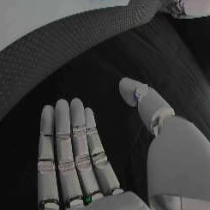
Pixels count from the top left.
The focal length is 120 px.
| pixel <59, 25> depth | 0.194 m. |
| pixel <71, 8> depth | 0.182 m. |
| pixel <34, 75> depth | 0.219 m. |
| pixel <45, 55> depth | 0.212 m. |
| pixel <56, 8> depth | 0.157 m. |
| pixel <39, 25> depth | 0.154 m. |
